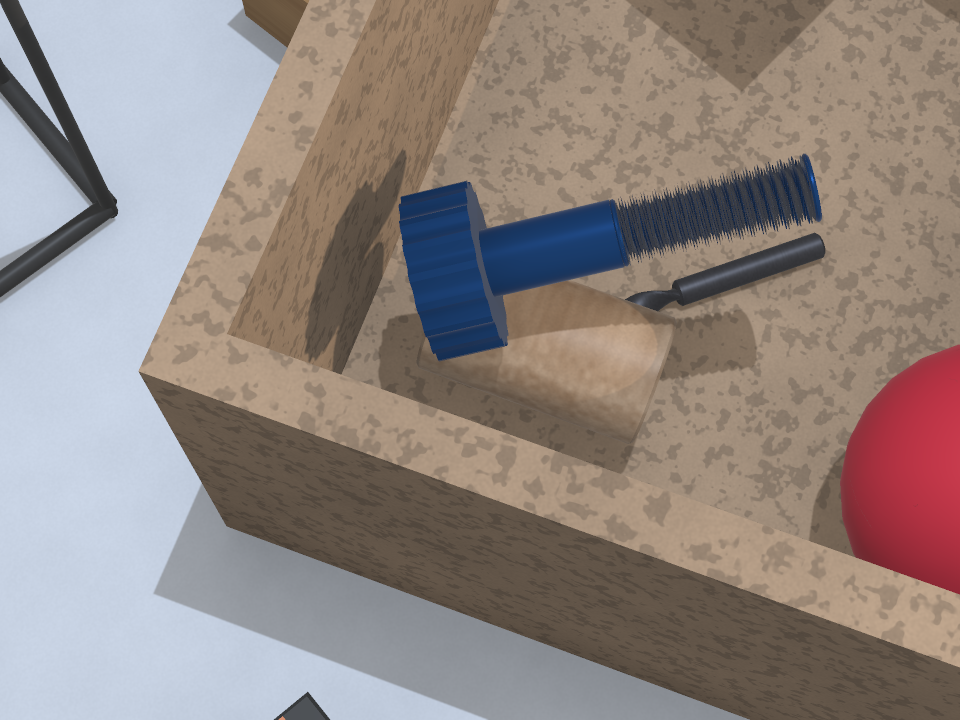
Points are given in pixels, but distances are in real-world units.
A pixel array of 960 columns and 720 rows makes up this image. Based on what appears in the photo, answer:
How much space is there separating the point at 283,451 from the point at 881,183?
0.663 ft

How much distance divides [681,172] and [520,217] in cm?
4.5

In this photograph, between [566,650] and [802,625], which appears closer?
[802,625]

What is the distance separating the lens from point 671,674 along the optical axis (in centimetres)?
41.2

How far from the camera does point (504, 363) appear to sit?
0.419m

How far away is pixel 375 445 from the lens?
1.068 ft

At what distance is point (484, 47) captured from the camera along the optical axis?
48.5 cm

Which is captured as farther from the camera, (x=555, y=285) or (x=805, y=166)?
(x=555, y=285)

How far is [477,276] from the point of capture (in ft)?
1.248

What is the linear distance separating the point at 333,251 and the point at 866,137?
0.162 metres

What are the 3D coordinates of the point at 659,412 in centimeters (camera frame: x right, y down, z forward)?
(4.6, 1.3, 45.0)

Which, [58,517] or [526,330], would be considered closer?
[526,330]

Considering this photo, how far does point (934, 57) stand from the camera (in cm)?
48.4

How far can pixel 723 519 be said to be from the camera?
0.321 m

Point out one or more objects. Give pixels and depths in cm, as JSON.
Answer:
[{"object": "cylinder", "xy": [571, 358], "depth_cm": 41.7}]

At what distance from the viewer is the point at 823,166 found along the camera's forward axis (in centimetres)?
47.3

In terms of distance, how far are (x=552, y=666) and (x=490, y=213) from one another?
0.120 meters

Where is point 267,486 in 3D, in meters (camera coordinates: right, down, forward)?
(-0.046, 0.027, 0.383)
